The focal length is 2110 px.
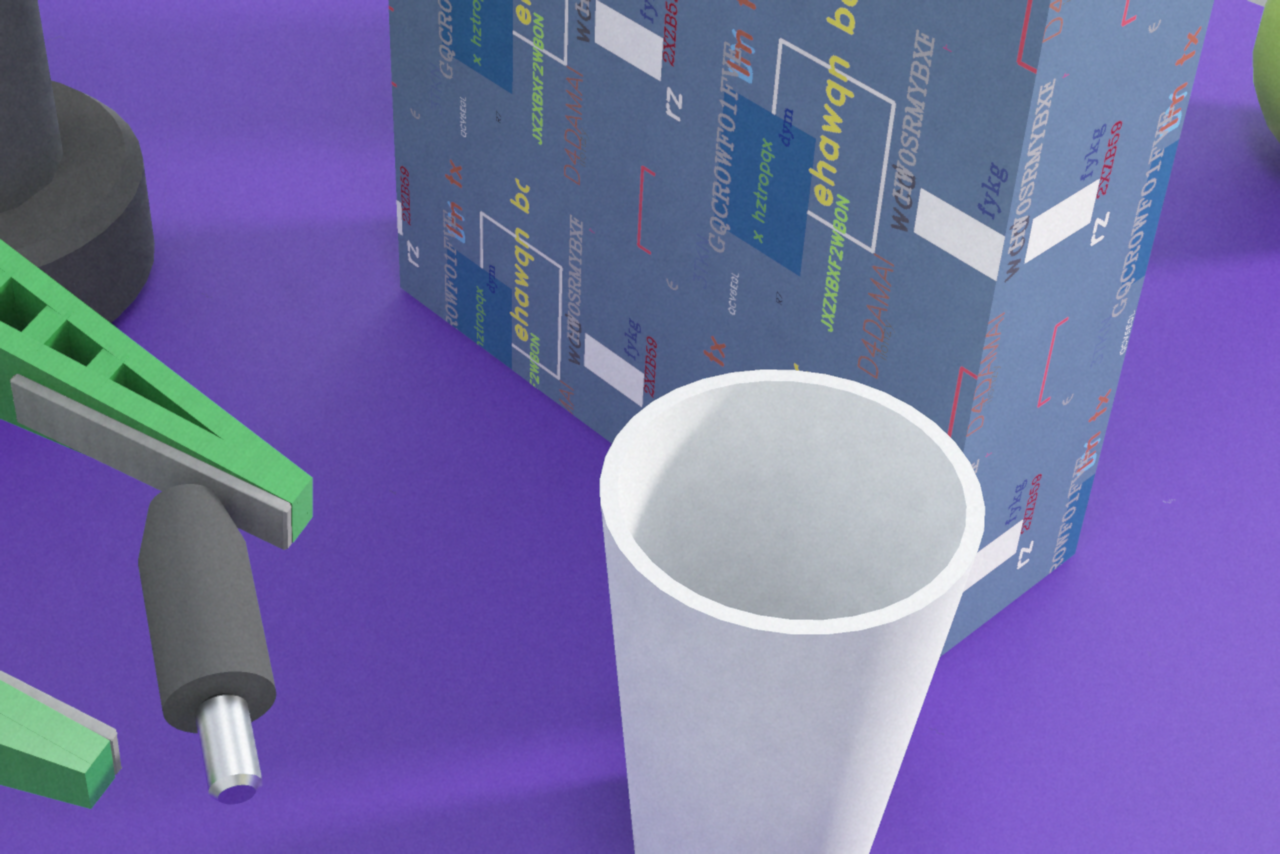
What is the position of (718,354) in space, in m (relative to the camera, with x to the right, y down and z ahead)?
(0.017, -0.016, 0.462)

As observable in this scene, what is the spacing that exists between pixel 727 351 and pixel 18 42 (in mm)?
184

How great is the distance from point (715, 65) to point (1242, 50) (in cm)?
30.3

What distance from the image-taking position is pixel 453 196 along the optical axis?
514mm

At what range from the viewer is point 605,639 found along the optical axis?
1.519 ft

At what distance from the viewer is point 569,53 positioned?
0.45 m

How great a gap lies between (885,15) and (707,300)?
0.311 feet

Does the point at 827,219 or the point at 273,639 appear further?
the point at 273,639

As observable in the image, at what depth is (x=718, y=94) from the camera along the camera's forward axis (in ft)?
1.39

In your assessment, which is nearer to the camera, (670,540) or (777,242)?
(670,540)

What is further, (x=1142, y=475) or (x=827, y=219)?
(x=1142, y=475)

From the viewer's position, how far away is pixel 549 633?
1.521ft

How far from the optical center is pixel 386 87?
0.63 metres

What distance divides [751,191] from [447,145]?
0.344 ft

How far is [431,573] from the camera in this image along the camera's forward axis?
0.48 metres

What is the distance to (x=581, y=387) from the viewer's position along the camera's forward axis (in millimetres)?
509

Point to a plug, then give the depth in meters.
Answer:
[206,634], 0.219 meters

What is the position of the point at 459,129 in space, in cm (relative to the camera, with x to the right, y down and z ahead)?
(-4.3, -7.0, 49.9)
